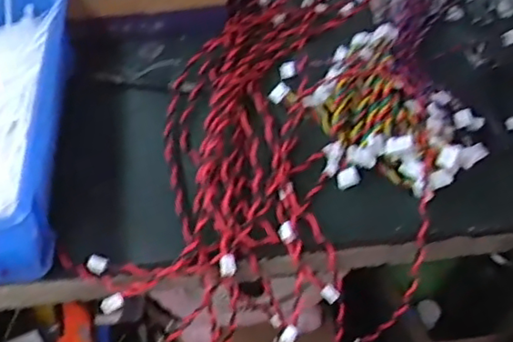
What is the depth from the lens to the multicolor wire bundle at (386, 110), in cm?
57.7
